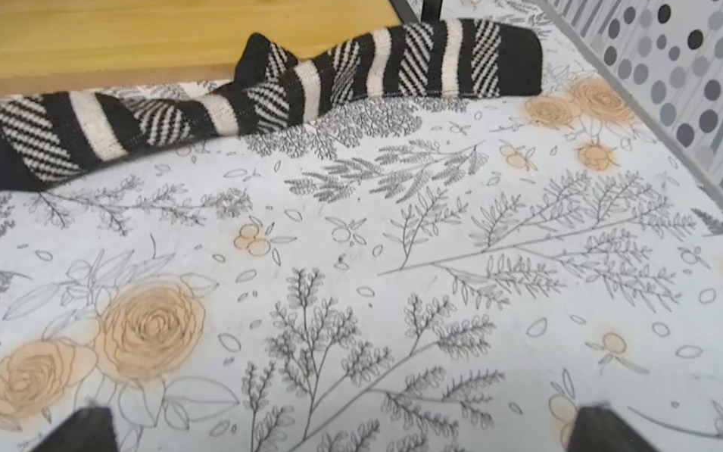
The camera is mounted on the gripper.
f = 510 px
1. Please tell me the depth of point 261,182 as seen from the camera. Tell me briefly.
The z-distance from the camera to point 261,182 is 25.0 cm.
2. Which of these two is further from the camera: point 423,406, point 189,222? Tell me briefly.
Of the two, point 423,406 and point 189,222, the farther is point 189,222.
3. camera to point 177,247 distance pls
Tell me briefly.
Along the camera's viewing axis, point 177,247 is 22.1 cm out.
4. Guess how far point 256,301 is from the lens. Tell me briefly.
From the viewpoint of this photo, point 256,301 is 21.0 cm away.
